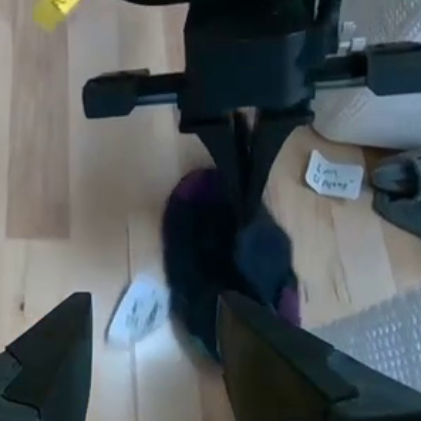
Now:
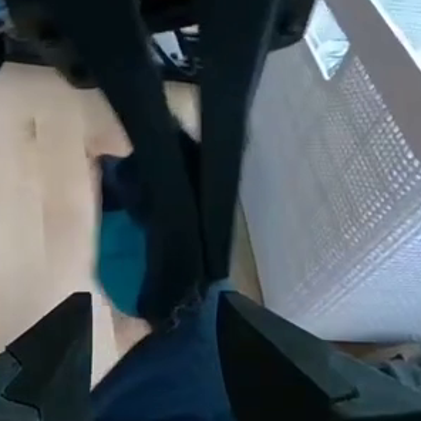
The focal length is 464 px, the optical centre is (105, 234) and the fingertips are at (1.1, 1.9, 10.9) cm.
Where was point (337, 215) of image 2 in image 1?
[385, 2]
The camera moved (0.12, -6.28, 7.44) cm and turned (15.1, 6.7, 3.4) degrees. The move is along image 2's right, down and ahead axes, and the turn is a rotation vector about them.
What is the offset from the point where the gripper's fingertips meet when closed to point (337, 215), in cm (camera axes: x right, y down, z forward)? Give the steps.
Same point in image 1: (385, 2)
Lens distortion: small
Without the rotation = (385, 2) rotated by (-15.1, -6.7, -3.4) degrees = (286, 136)
Shift in y = 136 - 215 = -79 px
Pixels from centre = 136 - 234 = -98 px
Depth = (focal length * move down - pixels from centre * move ahead) / shift = (464 * (-6.28) - (-98) * 7.44) / (-79) = (-2913.92 - (-729.12)) / (-79) = -2184.8 / (-79) = 27.7 cm
Right of the camera = (x - centre x) * depth / focal length = (337 - 105) * 27.7 / 464 = 13.8 cm
Down from the camera = (y - centre y) * depth / focal length = (215 - 234) * 27.7 / 464 = -1.1 cm
From the fingertips = (right, down, depth) - fingertips = (13.8, -1.1, 27.7) - (1.1, 1.9, 10.9) = (12.7, -3.0, 16.8) cm
Is that point where the fingertips would close? no
